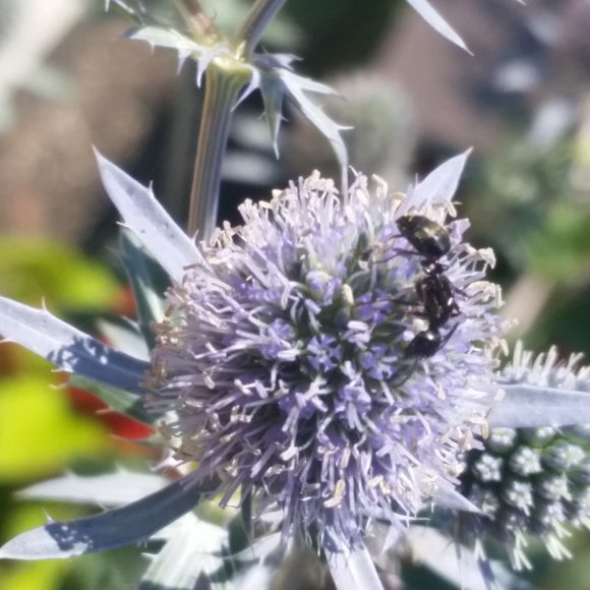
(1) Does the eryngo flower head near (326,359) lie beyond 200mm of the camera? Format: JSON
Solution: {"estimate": false}
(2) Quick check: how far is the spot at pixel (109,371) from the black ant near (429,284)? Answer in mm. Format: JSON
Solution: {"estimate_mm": 21}
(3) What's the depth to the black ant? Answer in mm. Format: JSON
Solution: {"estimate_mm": 96}
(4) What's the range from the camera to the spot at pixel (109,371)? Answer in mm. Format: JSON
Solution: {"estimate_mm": 102}
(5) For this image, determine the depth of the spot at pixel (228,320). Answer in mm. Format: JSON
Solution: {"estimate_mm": 97}
